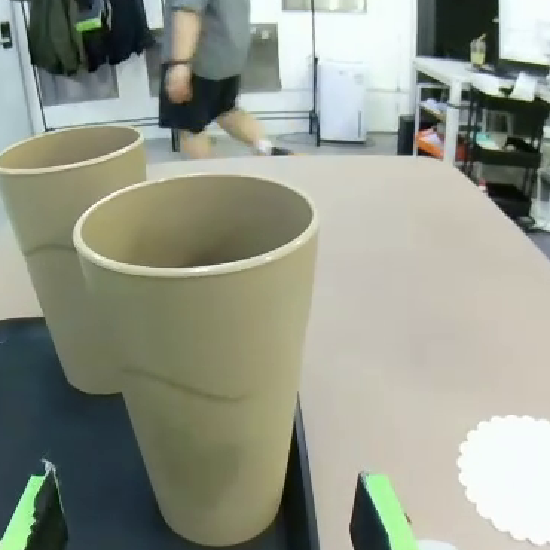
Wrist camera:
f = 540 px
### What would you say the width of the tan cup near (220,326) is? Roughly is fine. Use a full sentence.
The breadth of the tan cup near (220,326) is about 7 cm.

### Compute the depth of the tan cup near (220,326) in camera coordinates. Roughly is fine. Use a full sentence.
Along the camera's viewing axis, the tan cup near (220,326) is 16 cm out.

